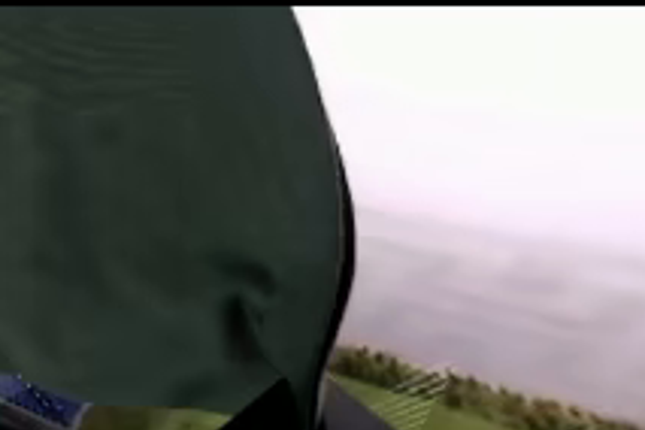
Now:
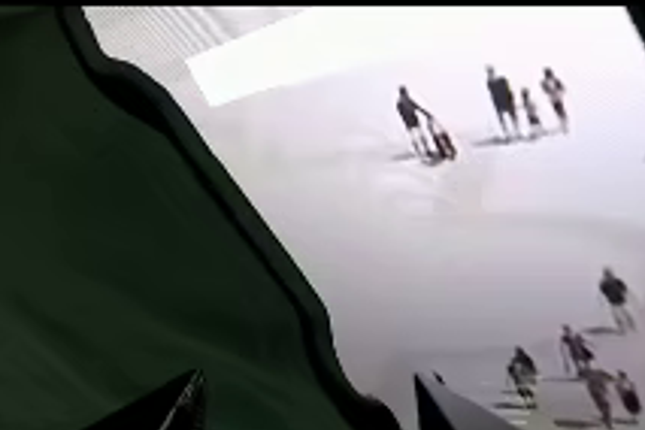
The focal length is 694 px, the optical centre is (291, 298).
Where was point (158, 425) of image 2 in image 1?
on the gripper
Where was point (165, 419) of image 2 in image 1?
on the gripper
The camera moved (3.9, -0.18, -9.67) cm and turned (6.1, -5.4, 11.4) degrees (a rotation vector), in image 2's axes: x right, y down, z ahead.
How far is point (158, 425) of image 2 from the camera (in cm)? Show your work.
Match in image 1: it moves with the camera, so can't triangulate
Depth ≈ 12.9 cm
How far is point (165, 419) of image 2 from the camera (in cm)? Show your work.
Match in image 1: it moves with the camera, so can't triangulate
Depth ≈ 13.2 cm
